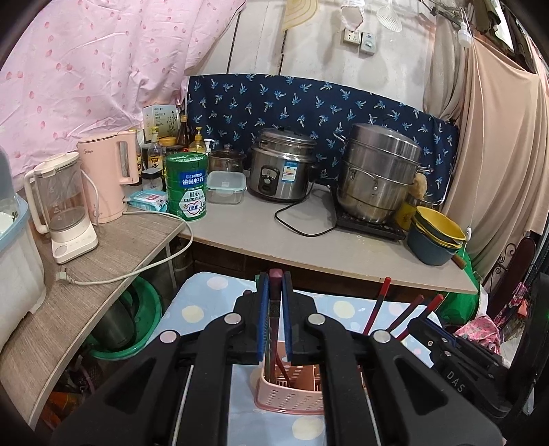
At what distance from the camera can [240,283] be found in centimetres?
48.7

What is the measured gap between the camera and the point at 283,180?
751 millimetres

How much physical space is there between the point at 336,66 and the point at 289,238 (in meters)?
0.912

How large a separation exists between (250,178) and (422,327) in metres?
0.761

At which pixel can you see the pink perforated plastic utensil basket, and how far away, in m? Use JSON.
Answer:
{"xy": [292, 391], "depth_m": 0.171}

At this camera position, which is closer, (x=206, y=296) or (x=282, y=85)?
(x=206, y=296)

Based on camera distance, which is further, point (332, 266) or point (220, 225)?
point (220, 225)

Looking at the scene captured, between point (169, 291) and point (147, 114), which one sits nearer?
point (169, 291)

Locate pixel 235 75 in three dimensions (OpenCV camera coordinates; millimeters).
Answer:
(-191, -720, 836)

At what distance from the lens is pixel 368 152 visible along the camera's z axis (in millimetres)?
599

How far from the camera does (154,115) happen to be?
760 millimetres

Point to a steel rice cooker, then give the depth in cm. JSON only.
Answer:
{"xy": [280, 168], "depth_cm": 73.1}

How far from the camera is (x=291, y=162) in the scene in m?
0.726

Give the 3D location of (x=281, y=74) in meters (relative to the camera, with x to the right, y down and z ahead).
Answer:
(0.032, -0.764, 0.898)

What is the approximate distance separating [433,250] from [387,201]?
0.241m

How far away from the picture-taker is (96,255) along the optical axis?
0.358 m

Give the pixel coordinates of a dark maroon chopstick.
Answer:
(275, 274)

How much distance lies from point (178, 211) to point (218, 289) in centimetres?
27.0

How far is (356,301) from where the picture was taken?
472 millimetres

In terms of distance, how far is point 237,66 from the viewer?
898 millimetres
